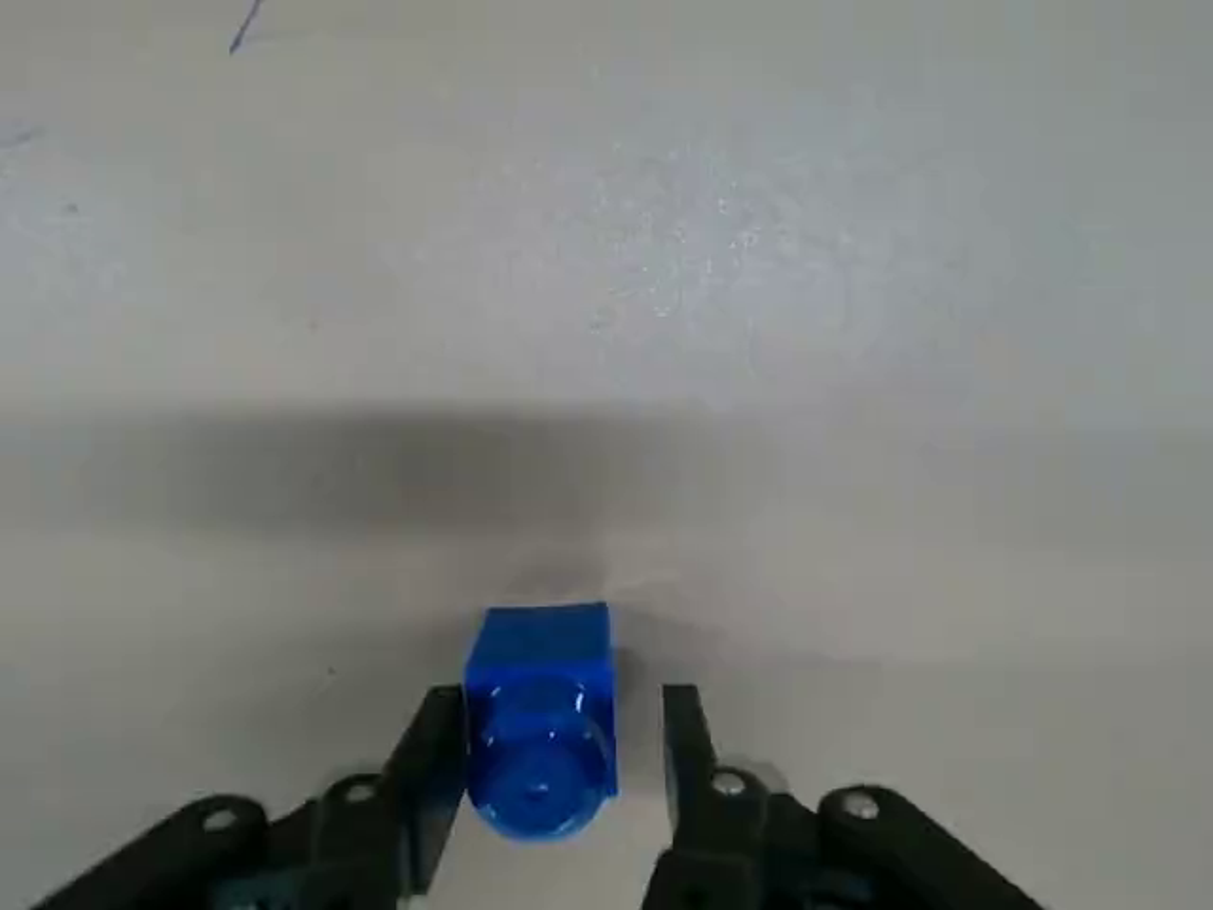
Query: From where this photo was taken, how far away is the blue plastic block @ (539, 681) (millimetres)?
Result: 144 millimeters
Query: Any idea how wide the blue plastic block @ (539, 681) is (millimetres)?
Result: 28 millimeters
